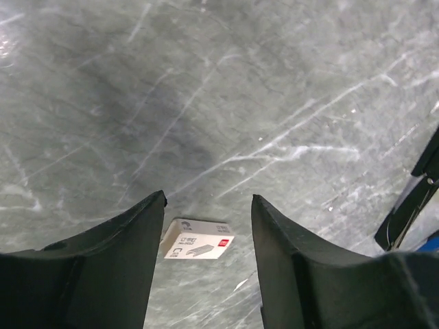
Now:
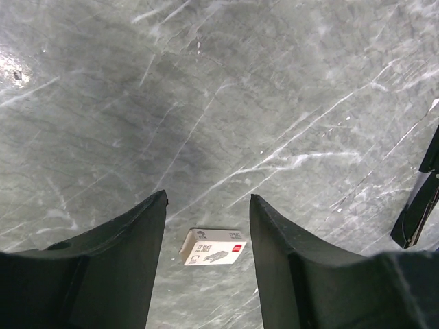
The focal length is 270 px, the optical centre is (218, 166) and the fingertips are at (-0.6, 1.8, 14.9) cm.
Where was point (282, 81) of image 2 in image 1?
[292, 59]
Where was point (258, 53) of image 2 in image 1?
[270, 22]
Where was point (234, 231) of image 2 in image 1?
[221, 224]
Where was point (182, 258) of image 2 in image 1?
[162, 249]
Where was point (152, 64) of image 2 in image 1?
[146, 16]
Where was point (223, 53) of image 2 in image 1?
[231, 15]
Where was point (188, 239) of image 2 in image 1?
[171, 229]
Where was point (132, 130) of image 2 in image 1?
[116, 97]
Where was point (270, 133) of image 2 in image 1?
[272, 119]
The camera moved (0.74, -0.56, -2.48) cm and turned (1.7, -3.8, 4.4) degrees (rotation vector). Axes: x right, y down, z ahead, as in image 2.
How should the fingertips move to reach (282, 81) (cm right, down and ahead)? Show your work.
Same point in image 1: (292, 59)
Lens distortion: small
With the camera's turn undone = (292, 59) rotated by (-1.7, 3.8, -4.4) degrees = (302, 60)
Disparity in y = 60 − 81 = -21 px
Pixels from centre = 60 − 166 = -106 px
Depth = (focal length × move down − pixels from centre × move ahead) / disparity = (270 × (-0.56) − (-106) × (-2.48)) / (-21) = (-151.2 − 262.88) / (-21) = -414.08 / (-21) = 19.7 cm
Right of the camera = (x − centre x) × depth / focal length = (282 − 218) × 19.7 / 270 = 4.7 cm
Down from the camera = (y − centre y) × depth / focal length = (81 − 166) × 19.7 / 270 = -6.2 cm
Offset = (right, down, depth) − fingertips = (4.7, -6.2, 19.7) − (-0.6, 1.8, 14.9) = (5.3, -8.0, 4.8) cm
Is that point where the fingertips would close? no
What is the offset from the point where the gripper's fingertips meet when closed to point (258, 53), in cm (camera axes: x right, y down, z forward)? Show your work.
Same point in image 1: (270, 22)
Lens distortion: small
With the camera's turn undone = (270, 22) rotated by (-1.7, 3.8, -4.4) degrees = (277, 26)
Disparity in y = 26 − 53 = -27 px
Pixels from centre = 26 − 166 = -140 px
Depth = (focal length × move down − pixels from centre × move ahead) / disparity = (270 × (-0.56) − (-140) × (-2.48)) / (-27) = (-151.2 − 347.2) / (-27) = -498.4 / (-27) = 18.5 cm
Right of the camera = (x − centre x) × depth / focal length = (258 − 218) × 18.5 / 270 = 2.7 cm
Down from the camera = (y − centre y) × depth / focal length = (53 − 166) × 18.5 / 270 = -7.7 cm
Offset = (right, down, depth) − fingertips = (2.7, -7.7, 18.5) − (-0.6, 1.8, 14.9) = (3.3, -9.5, 3.6) cm
Is that point where the fingertips would close? no
